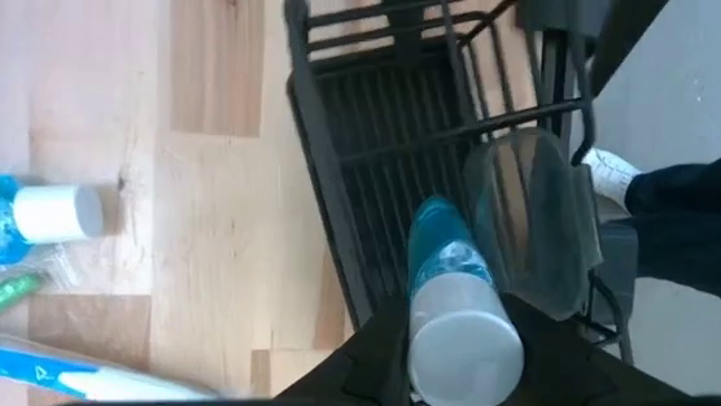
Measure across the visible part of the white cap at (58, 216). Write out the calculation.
True size ≈ 2.1 cm
Edge pixels: (58, 186), (58, 241)
Size in pixels = 241 − 186 = 55 px
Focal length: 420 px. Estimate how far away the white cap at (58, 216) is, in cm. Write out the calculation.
Distance from the camera = focal length × true size / size in pixels = 420 × 2.1 / 55 = 16.0 cm
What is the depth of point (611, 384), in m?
0.06
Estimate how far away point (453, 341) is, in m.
0.08
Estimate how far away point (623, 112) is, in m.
1.15
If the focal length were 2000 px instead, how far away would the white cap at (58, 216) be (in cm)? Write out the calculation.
Distance from the camera = focal length × true size / size in pixels = 2000 × 2.1 / 55 = 76.4 cm
